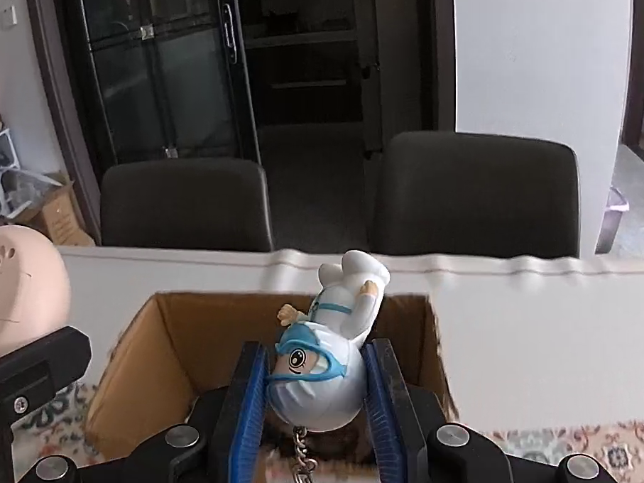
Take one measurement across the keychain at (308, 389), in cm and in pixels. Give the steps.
True size ≈ 2.5 cm
Opposite edges: (269, 381), (362, 401)
Size in the image = √((362 − 269)² + (401 − 381)²) = 95 px
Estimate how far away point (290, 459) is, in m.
0.219
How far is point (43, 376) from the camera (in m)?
0.108
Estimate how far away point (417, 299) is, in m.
0.325
